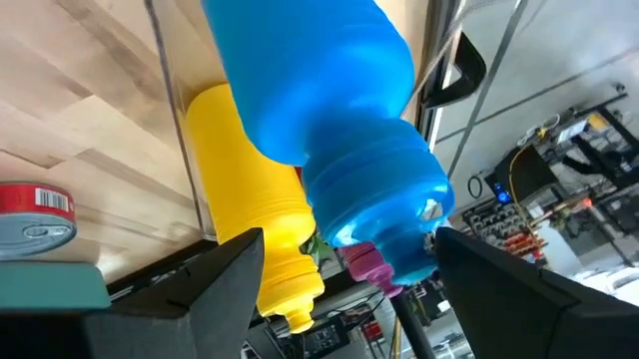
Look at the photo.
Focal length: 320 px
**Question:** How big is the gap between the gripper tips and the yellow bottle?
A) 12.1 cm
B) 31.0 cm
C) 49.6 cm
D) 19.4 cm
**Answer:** A

